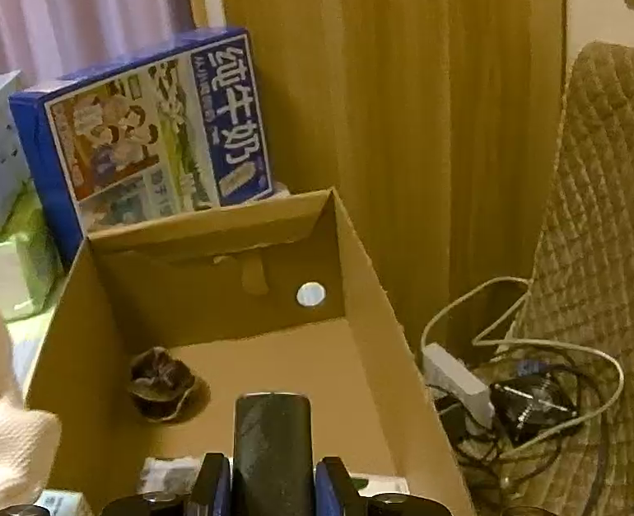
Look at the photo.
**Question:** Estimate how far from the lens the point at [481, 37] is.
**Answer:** Somewhere near 839 millimeters.

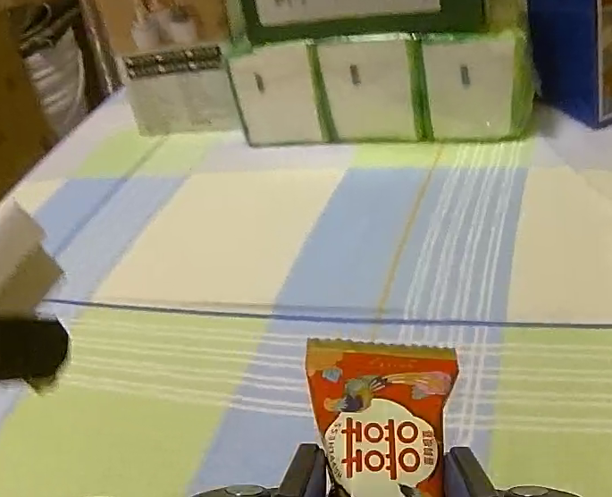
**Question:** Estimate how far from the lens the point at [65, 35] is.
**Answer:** Somewhere near 1561 millimeters.

